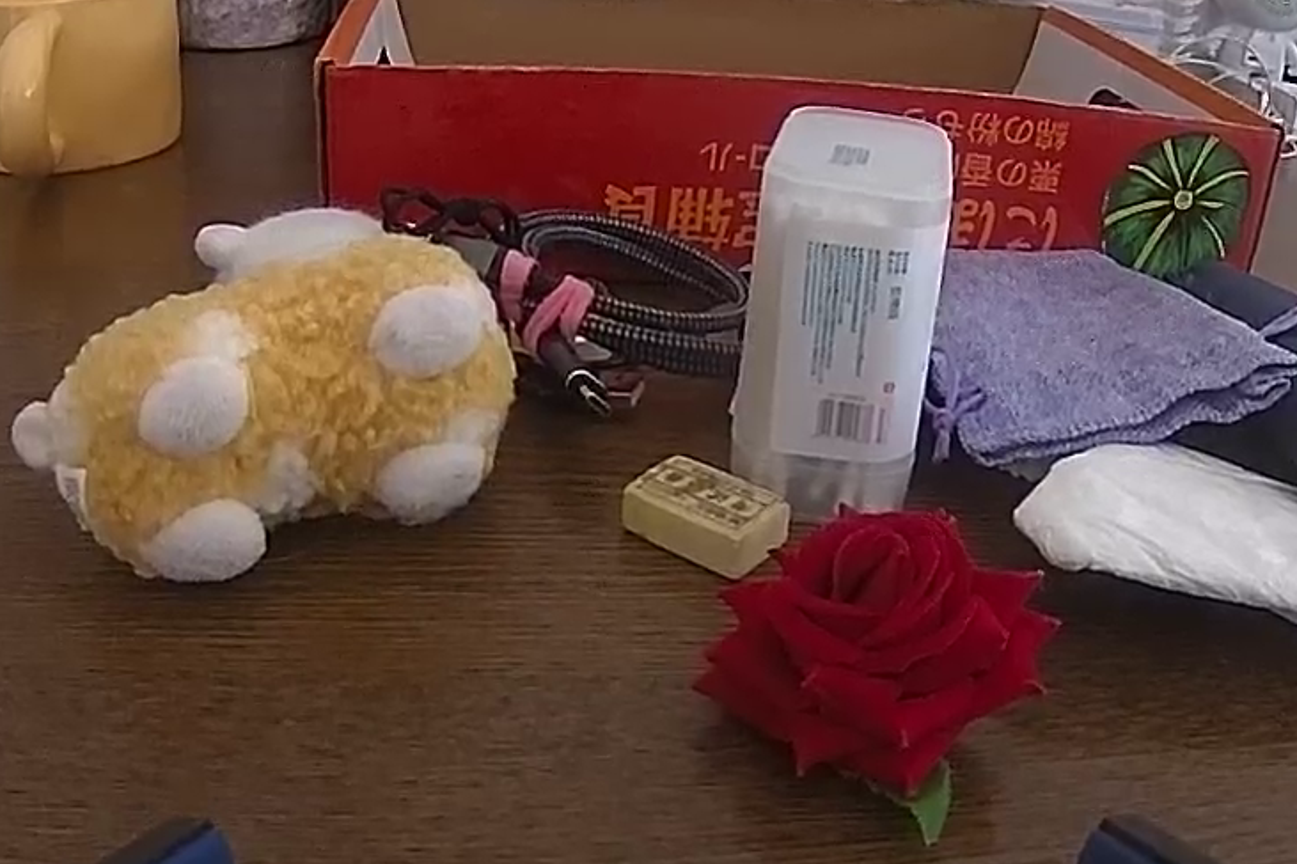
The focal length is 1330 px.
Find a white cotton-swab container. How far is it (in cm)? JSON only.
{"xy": [836, 306], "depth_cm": 27.6}
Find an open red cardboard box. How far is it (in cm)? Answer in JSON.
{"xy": [485, 153], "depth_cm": 39.2}
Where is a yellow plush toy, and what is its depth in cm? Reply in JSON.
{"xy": [286, 408], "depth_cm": 25.7}
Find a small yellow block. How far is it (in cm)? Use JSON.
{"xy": [708, 520], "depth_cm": 28.2}
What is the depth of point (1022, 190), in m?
0.418
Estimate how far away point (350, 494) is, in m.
0.275
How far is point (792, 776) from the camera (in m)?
0.232
